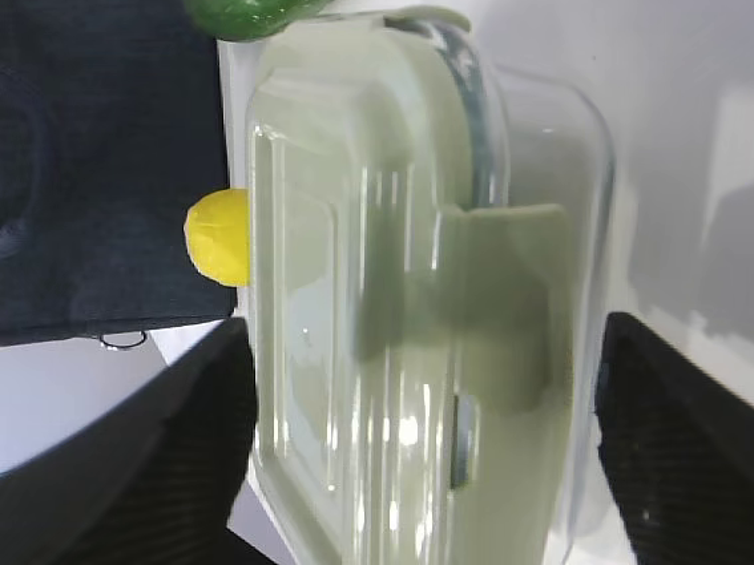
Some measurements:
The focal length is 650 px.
Distance of the lunch box at (399,258) from the lens?
[a] 3cm
[b] 6cm
[c] 12cm
[d] 2cm
c
How far is the lunch box at (399,258) from the tool's pointing line, up or down, in the wrist camera image?
up: 2cm
